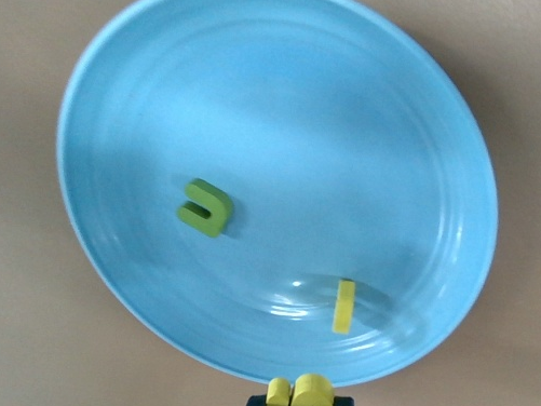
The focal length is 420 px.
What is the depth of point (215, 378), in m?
0.283
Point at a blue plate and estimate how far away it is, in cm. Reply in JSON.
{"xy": [305, 106], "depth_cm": 17.5}
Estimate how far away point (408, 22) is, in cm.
15.7
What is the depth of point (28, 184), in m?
0.223
